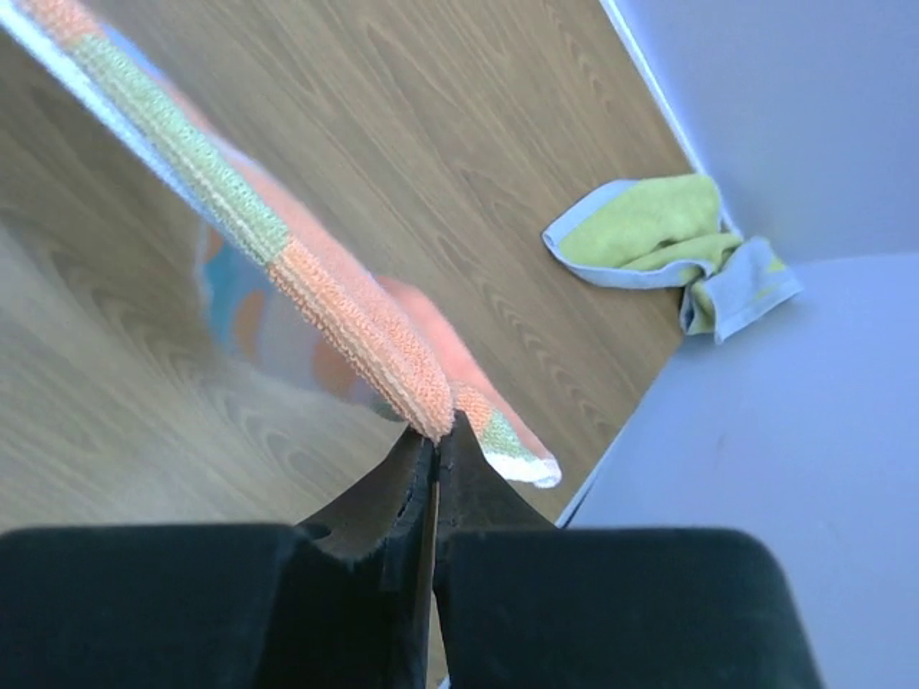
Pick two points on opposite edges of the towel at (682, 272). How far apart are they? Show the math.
True size: about 20.3 cm
Opposite edges: (603, 185), (736, 332)
Size in the image = sqrt((736 - 603)^2 + (332 - 185)^2) = 198 px
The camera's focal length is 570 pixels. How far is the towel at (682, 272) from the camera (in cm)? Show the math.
Distance from the camera = focal length * true size / size in the image = 570 * 20.3 / 198 = 58.4 cm
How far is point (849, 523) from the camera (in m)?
0.405
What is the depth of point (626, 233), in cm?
56.4
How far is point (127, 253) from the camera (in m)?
0.363
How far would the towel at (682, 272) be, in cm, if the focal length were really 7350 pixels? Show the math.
Distance from the camera = focal length * true size / size in the image = 7350 * 20.3 / 198 = 753.6 cm
